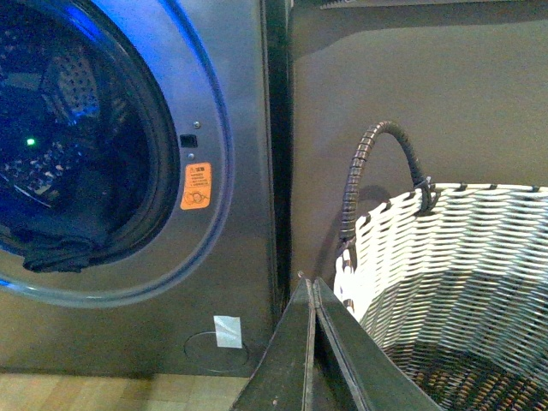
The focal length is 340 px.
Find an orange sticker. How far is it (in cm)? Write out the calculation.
Pixel: (197, 194)
Edges: (185, 185), (211, 187)
Span in the image = √((211 − 185)² + (187 − 185)²) = 26 px
Physical span ≈ 3.2 cm
Distance from the camera = focal length × physical span / span in the image = 340 × 3.2 / 26 = 41.8 cm
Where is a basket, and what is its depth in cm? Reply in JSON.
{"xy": [442, 271], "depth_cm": 43.6}
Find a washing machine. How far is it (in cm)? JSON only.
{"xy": [139, 261], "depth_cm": 49.2}
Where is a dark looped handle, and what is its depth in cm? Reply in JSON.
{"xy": [347, 235], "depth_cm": 26.2}
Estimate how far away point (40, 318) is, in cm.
56.8
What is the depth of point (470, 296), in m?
0.460
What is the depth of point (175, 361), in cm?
60.8
